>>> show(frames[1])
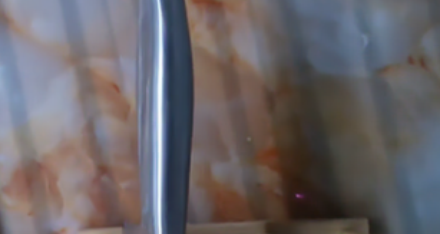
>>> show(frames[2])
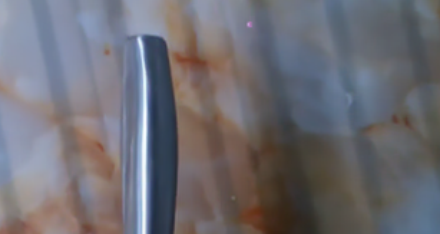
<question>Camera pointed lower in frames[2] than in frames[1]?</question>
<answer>No</answer>
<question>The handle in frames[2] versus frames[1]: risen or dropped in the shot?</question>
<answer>Dropped</answer>
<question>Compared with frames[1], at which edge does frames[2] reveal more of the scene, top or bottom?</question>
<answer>Top</answer>
